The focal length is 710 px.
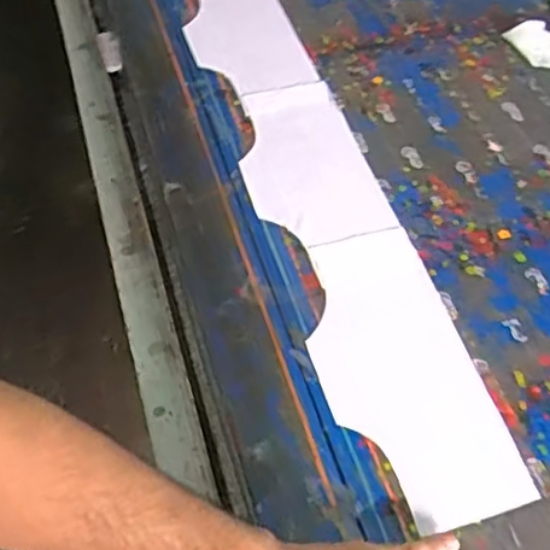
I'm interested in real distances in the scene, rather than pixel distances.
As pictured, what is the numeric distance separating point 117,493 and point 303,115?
1.745ft

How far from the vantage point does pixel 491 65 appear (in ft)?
2.994

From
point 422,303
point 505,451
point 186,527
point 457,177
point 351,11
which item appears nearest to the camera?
point 186,527

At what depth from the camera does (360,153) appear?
802mm

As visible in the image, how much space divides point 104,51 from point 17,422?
24.96 inches

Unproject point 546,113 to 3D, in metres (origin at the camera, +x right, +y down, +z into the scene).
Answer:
(0.337, -0.200, 0.863)

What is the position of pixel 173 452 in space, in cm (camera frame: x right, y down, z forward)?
(-8.4, 14.7, 60.0)

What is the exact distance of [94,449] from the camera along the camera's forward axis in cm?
43.9

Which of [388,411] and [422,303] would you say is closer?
[388,411]

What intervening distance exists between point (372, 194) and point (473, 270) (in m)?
0.136

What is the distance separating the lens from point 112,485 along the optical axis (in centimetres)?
43.4

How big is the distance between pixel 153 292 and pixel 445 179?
0.343 m

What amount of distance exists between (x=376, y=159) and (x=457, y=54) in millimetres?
243

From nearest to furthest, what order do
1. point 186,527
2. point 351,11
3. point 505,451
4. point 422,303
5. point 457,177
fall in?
1. point 186,527
2. point 505,451
3. point 422,303
4. point 457,177
5. point 351,11

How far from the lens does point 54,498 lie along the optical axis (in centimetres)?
40.7

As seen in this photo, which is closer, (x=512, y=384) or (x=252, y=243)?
(x=512, y=384)

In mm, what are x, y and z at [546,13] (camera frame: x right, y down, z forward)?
(388, -372, 983)

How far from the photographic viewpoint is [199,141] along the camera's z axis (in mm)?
811

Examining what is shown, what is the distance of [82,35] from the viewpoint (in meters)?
0.936

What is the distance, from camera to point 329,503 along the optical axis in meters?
0.575

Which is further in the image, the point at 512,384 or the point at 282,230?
the point at 282,230

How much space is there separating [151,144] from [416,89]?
33.7 cm

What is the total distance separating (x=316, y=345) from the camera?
2.152 ft
